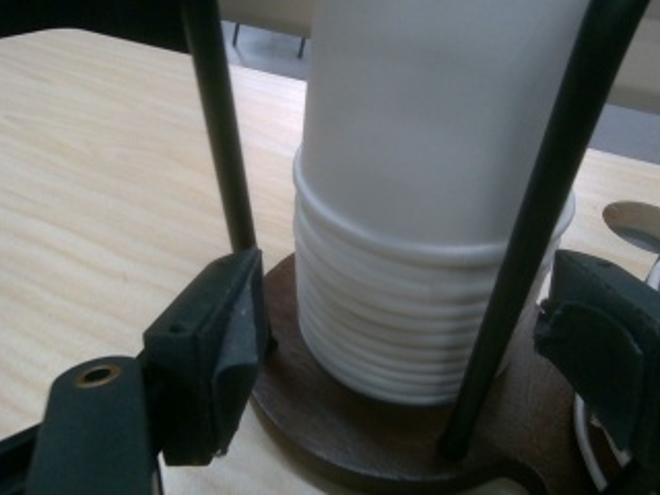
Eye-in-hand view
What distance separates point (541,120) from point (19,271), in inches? That's roughly 7.9in.
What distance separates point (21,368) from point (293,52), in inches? That's roughly 98.7in.
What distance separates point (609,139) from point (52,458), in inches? That's roughly 84.0in.
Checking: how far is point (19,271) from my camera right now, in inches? Estimated at 7.5in.
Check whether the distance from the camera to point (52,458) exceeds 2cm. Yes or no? Yes.
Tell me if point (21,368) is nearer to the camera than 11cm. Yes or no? No.
